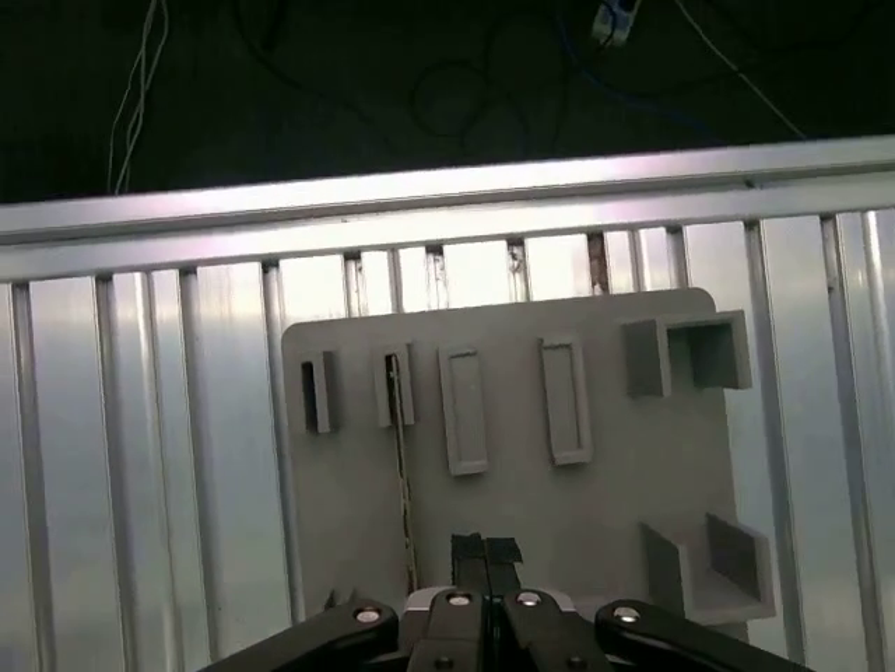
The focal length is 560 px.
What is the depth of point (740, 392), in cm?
27.1
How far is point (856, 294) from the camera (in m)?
0.276
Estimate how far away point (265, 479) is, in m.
0.263
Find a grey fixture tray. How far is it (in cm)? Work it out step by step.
Location: (567, 420)
Edges: (297, 491), (727, 454)
Apparent size = sqrt((727 - 297)^2 + (491 - 454)^2) = 432 px
Actual size ≈ 20.5 cm
Depth = focal length * actual size / apparent size = 560 * 20.5 / 432 = 26.6 cm
